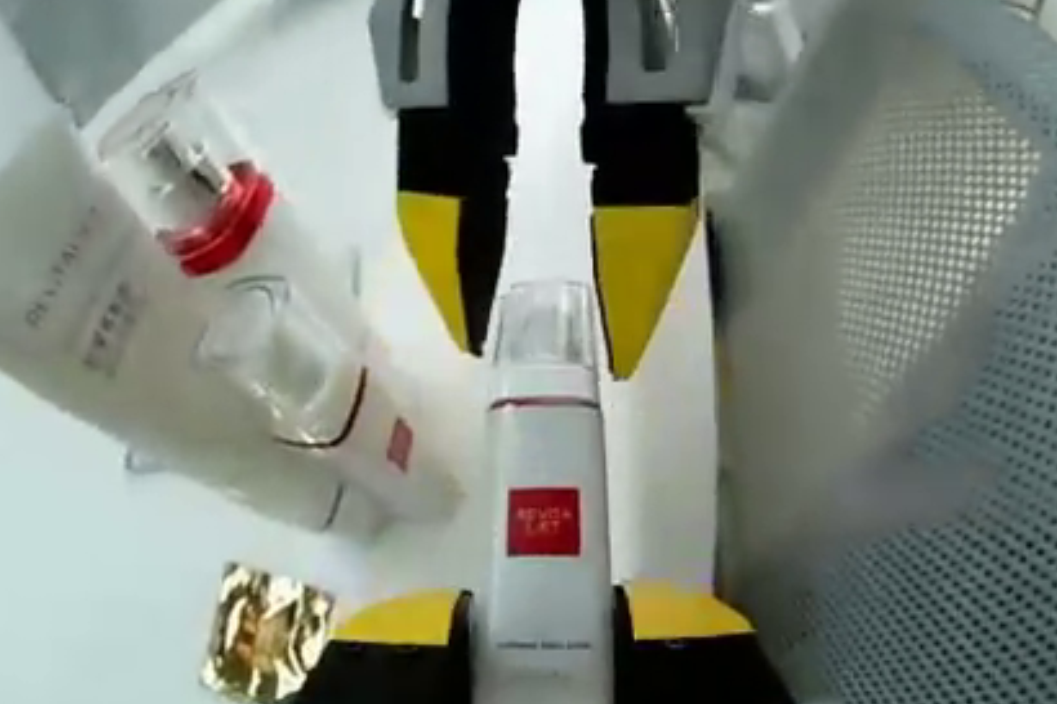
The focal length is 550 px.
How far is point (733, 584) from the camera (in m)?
0.18
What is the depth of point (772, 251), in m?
0.22
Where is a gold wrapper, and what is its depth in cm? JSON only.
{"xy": [271, 630], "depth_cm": 19.5}
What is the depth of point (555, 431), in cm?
12.4
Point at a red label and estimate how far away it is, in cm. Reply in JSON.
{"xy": [547, 527], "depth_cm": 11.0}
